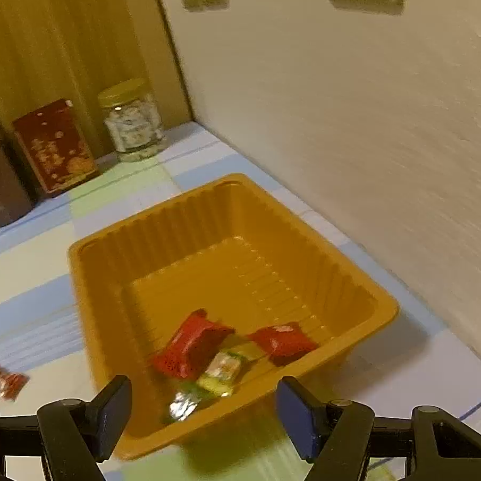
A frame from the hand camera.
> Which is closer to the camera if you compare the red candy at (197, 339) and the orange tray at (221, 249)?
The red candy.
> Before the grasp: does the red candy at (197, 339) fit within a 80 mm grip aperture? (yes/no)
Yes.
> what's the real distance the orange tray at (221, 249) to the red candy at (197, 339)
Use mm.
158 mm.
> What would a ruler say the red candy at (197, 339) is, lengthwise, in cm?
5.8 cm.
